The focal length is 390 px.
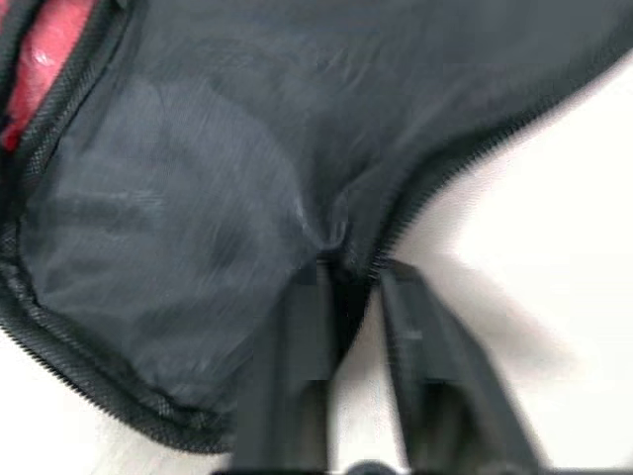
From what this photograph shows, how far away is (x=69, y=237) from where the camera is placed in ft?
0.36

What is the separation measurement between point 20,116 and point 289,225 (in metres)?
0.09

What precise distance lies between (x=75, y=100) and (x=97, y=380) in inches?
3.18

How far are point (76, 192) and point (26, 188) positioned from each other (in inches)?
0.59

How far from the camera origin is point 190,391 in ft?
0.32

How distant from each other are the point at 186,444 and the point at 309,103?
0.09 metres

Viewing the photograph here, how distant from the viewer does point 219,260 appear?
0.10m

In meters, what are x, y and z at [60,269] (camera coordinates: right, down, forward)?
(-0.071, 0.009, 0.109)

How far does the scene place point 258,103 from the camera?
0.11 meters

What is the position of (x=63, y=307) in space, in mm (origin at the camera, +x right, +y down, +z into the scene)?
(-68, 19, 106)

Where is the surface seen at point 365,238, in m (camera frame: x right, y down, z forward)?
(0.013, 0.000, 0.094)

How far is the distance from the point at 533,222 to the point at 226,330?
0.10 meters

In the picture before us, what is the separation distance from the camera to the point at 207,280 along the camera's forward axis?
0.10m

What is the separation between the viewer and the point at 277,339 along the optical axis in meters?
0.07

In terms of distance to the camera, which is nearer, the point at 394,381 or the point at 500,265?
the point at 394,381

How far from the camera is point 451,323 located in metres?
0.07

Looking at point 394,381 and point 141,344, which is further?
point 141,344

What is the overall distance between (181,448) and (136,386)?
0.02m

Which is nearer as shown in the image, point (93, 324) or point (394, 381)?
point (394, 381)

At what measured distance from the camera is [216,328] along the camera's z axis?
0.10m

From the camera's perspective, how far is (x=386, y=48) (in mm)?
115
